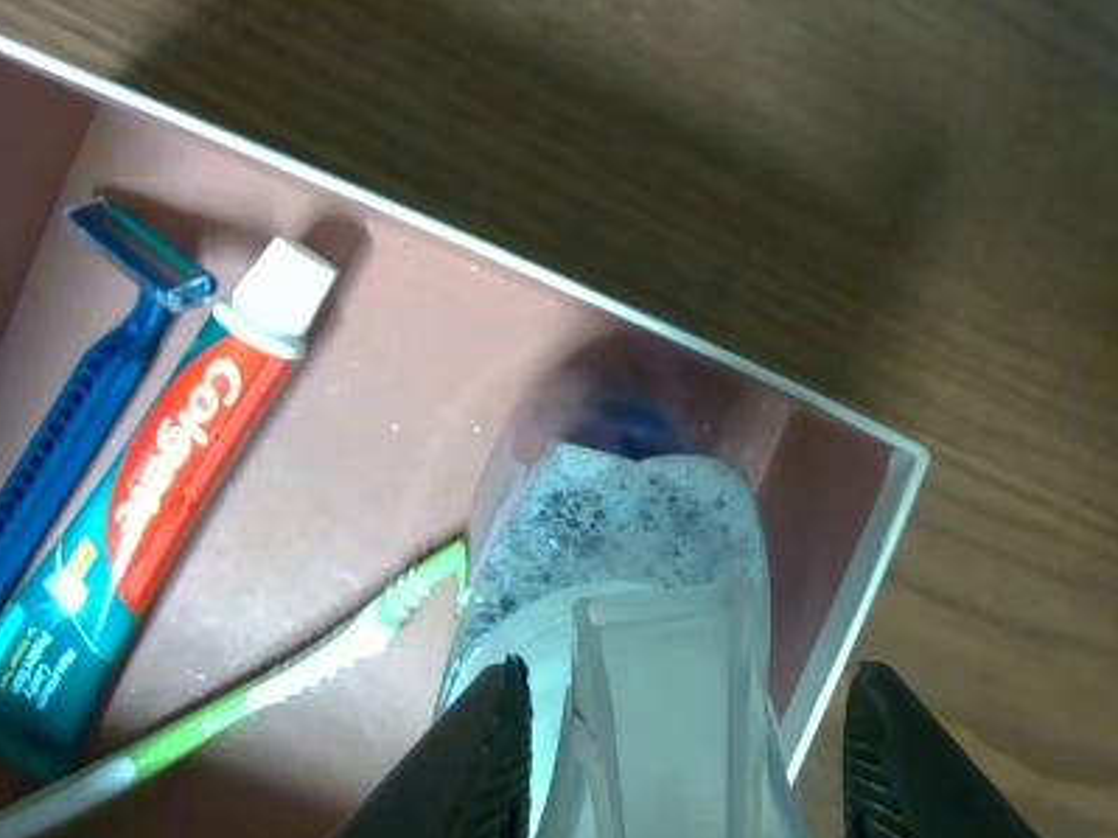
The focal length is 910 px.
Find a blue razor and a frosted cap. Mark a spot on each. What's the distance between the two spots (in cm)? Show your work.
Blue razor: pixel (175, 281), depth ≈ 20.0 cm
Frosted cap: pixel (281, 292), depth ≈ 20.7 cm
Offset in the image plane ≈ 2.1 cm
Depth offset = 20.7 - 20.0 = 0.7 cm
Straight-line distance = √(offset in the image plane² + depth offset²) = √(2.1² + 0.7²) = 2.2 cm
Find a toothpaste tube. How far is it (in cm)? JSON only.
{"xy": [32, 679], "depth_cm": 21.4}
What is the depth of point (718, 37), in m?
0.232
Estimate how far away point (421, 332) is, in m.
0.227
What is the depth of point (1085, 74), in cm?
24.4
